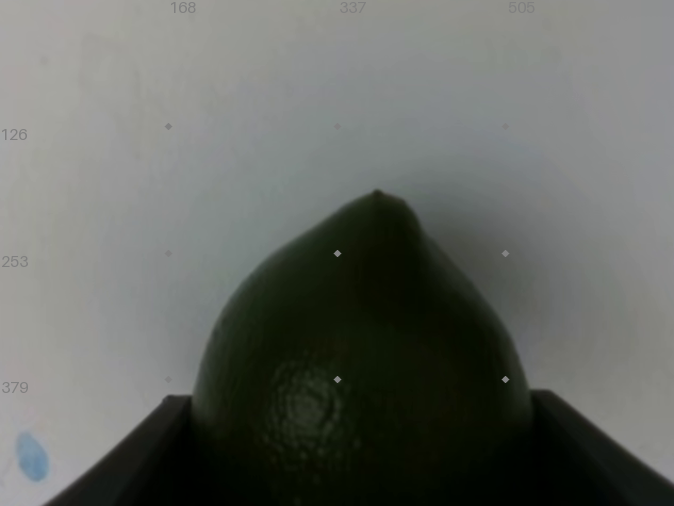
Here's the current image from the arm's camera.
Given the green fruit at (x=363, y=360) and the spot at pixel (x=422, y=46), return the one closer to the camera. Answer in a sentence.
For the green fruit at (x=363, y=360) versus the spot at pixel (x=422, y=46), closer to the camera is the green fruit at (x=363, y=360).

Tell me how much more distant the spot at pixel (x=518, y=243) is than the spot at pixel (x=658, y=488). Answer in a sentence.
The additional distance from the camera to the spot at pixel (x=518, y=243), beyond the spot at pixel (x=658, y=488), is 7.3 centimeters.

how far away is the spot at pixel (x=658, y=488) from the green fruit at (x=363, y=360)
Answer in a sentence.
A straight line from the green fruit at (x=363, y=360) to the spot at pixel (x=658, y=488) would be 3.9 centimeters long.

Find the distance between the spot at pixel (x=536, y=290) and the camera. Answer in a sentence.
From where the picture was taken, the spot at pixel (x=536, y=290) is about 15.6 centimeters away.

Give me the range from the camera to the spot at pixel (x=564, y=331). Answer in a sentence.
The range from the camera to the spot at pixel (x=564, y=331) is 15.9 centimeters.

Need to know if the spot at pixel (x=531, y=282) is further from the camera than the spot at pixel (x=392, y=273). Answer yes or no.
Yes

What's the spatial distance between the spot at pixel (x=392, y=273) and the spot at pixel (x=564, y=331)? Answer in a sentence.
Between the spot at pixel (x=392, y=273) and the spot at pixel (x=564, y=331), the distance is 8.3 centimeters.

